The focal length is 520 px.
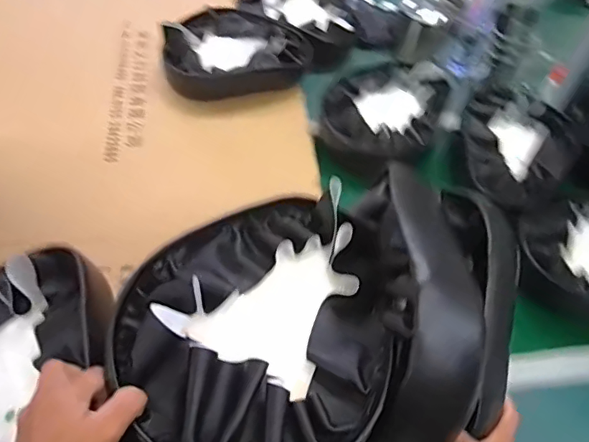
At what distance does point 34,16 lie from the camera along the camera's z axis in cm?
114.2

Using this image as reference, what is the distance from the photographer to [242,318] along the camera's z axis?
43.8 cm

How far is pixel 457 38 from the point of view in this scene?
116.2cm

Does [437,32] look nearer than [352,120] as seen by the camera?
No

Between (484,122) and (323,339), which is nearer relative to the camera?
(323,339)

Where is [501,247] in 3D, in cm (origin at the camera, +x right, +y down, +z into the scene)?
(19.6, 2.6, 49.5)

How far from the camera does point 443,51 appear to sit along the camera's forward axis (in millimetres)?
1186

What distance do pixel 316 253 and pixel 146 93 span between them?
0.704 metres

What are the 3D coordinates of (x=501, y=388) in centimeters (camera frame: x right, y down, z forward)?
(19.4, 15.8, 47.7)

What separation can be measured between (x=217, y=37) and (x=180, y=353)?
84.8 cm

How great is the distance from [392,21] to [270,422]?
1.021m

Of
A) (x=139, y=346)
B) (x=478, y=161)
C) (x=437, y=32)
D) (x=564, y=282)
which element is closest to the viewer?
(x=139, y=346)

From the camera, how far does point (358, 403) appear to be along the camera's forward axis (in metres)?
0.399

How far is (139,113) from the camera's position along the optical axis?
1.022 metres

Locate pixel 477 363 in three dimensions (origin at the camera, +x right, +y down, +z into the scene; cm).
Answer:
(14.1, 11.0, 39.2)

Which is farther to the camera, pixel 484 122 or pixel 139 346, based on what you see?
pixel 484 122

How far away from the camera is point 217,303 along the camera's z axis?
0.436m

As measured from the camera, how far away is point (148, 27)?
1.203 meters

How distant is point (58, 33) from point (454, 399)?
1.097 meters

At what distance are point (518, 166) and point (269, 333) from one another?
2.173 ft

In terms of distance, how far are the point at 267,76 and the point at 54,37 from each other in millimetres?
461

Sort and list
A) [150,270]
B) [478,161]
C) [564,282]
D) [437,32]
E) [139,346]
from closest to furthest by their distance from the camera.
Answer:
[139,346] < [150,270] < [564,282] < [478,161] < [437,32]

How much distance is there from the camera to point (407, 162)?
91.6 centimetres
